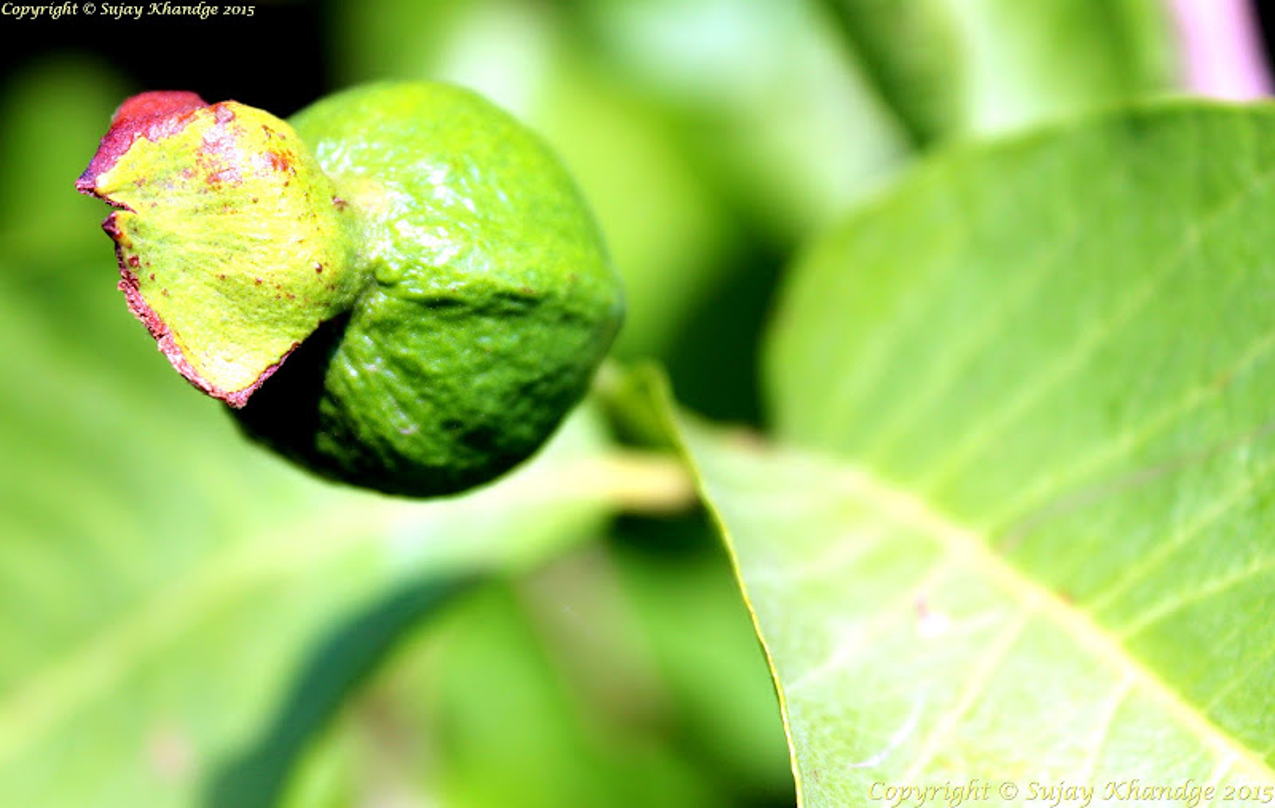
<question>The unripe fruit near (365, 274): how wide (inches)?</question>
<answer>That'd be about 0.8 in.</answer>
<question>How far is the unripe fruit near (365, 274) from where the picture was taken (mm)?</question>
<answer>Approximately 94 mm.</answer>
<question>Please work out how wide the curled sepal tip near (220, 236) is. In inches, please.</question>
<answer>I'd put it at 0.4 in.</answer>
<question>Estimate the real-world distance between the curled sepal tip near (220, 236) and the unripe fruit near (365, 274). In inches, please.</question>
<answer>It's about 0.3 in.</answer>
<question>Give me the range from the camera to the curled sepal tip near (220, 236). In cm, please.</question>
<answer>8.8 cm or so.</answer>
